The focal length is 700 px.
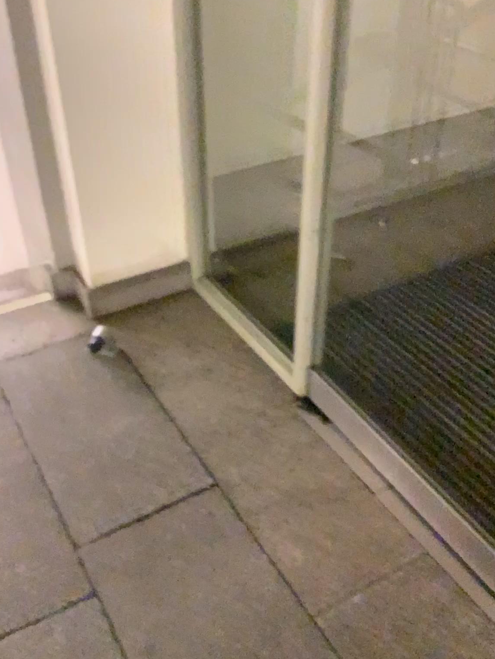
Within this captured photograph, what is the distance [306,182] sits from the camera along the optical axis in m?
1.54

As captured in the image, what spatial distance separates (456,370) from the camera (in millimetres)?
2059

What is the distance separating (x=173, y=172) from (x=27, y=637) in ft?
4.36

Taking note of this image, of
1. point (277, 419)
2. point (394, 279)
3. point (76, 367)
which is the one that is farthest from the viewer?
point (394, 279)

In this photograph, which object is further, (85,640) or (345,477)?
(345,477)

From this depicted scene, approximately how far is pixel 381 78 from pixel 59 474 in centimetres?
174

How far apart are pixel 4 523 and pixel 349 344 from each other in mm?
1110

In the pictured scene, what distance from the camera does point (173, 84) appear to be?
196 centimetres

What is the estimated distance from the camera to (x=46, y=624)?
54.3 inches

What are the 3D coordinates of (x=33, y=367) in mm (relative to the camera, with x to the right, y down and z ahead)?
(-644, 114, 2086)

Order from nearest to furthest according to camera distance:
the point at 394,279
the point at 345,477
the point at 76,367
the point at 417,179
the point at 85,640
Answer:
the point at 85,640 → the point at 345,477 → the point at 76,367 → the point at 394,279 → the point at 417,179

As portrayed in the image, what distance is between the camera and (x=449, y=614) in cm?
141

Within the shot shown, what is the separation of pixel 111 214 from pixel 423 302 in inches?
41.8

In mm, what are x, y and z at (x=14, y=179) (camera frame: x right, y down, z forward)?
(-865, -559, 2574)

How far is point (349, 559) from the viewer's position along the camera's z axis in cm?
152

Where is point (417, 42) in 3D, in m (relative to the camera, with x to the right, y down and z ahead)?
(0.60, -1.02, 2.51)

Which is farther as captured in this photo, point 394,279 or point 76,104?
point 394,279

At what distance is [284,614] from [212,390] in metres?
0.72

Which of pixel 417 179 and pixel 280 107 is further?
pixel 417 179

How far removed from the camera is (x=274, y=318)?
219 cm

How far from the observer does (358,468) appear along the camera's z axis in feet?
5.68

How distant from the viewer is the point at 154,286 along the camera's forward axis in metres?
2.30

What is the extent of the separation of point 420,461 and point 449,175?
1581mm
